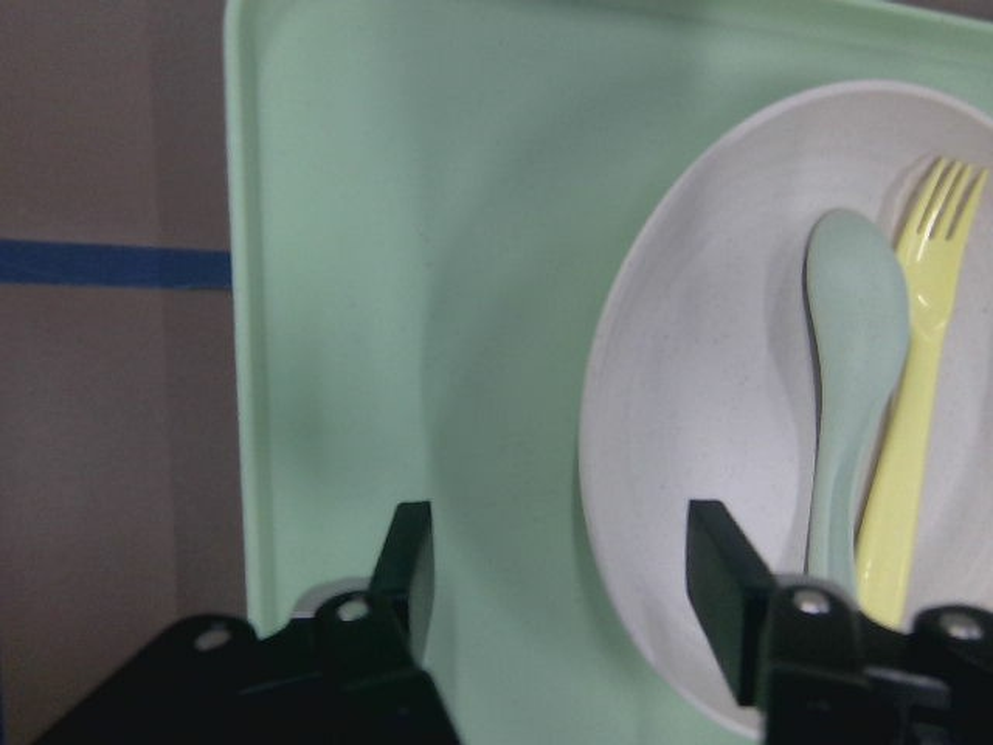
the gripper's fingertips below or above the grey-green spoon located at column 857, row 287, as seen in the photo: Below
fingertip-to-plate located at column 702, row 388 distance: 77 mm
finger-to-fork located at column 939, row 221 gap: 167 mm
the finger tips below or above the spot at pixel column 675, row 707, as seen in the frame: Above
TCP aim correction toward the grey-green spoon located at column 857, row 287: Right by 90 mm / up by 50 mm
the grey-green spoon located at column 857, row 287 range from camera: 215 mm
